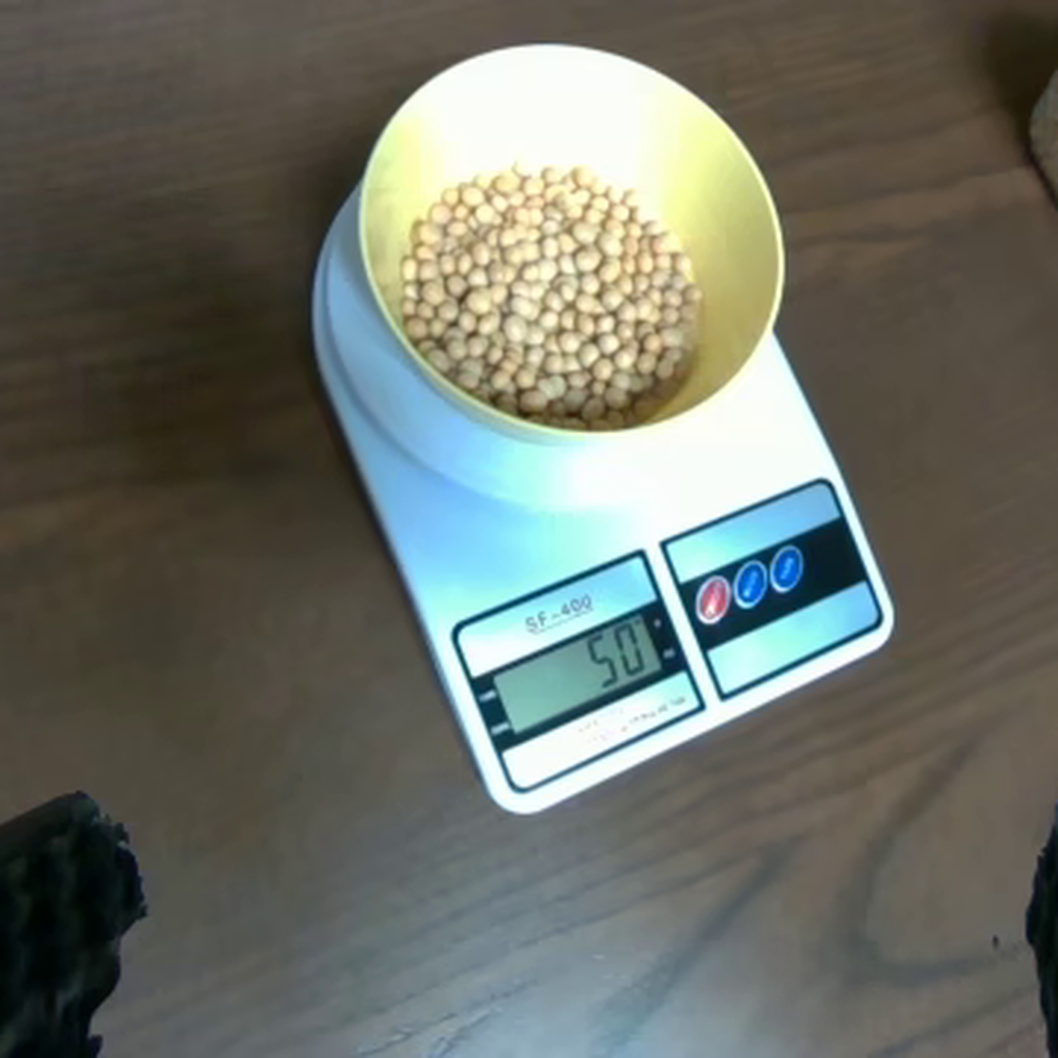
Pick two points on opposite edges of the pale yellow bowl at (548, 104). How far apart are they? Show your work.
True size ≈ 11.6 cm
Edge pixels: (471, 60), (667, 419)
Apparent size = √((667 − 471)² + (419 − 60)²) = 409 px
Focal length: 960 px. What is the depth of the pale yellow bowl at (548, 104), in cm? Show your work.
Distance from the camera = focal length × true size / apparent size = 960 × 11.6 / 409 = 27.2 cm
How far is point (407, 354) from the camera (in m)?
0.255
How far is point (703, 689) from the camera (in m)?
0.309
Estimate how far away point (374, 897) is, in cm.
28.7
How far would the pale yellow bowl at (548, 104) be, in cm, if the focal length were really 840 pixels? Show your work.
Distance from the camera = focal length × true size / apparent size = 840 × 11.6 / 409 = 23.8 cm
